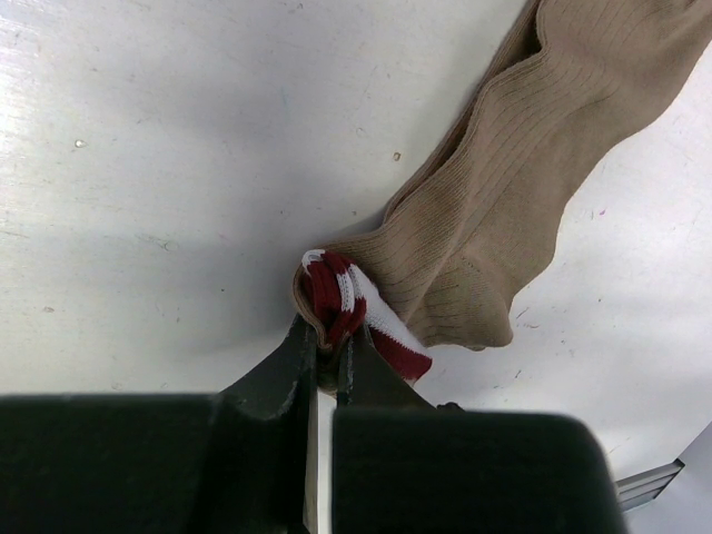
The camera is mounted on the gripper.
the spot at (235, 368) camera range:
16.0 centimetres
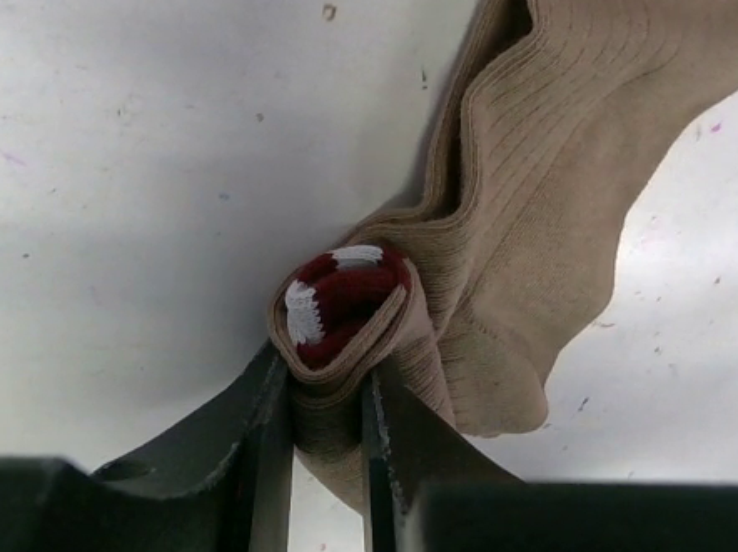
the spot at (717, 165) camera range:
19.3 centimetres
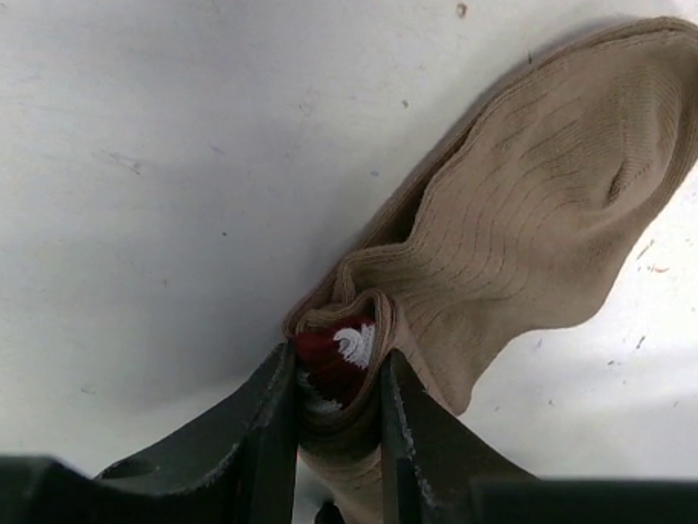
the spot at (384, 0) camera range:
12.3 centimetres
